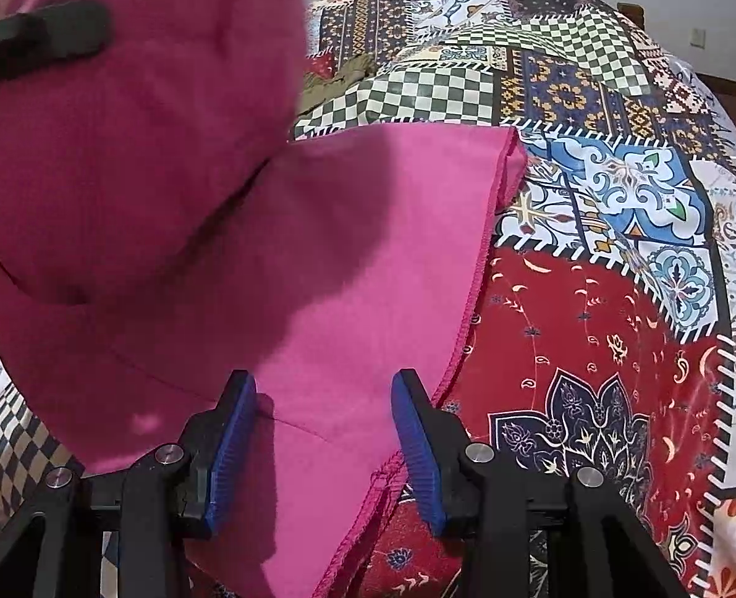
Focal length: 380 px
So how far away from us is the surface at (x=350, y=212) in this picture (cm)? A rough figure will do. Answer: Its depth is about 17 cm.
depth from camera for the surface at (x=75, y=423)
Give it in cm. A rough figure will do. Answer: 10 cm or so.
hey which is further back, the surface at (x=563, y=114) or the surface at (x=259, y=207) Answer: The surface at (x=563, y=114) is further away.
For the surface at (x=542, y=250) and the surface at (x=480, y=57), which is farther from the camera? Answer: I'd go with the surface at (x=480, y=57).
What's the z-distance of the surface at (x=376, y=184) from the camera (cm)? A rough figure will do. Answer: Maybe 18 cm.
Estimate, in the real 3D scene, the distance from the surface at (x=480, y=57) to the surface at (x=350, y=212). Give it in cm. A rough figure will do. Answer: About 29 cm apart.
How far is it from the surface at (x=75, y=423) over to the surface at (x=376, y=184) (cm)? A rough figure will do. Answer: 17 cm or so.
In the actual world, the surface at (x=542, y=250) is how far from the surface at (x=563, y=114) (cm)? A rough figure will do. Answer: roughly 22 cm
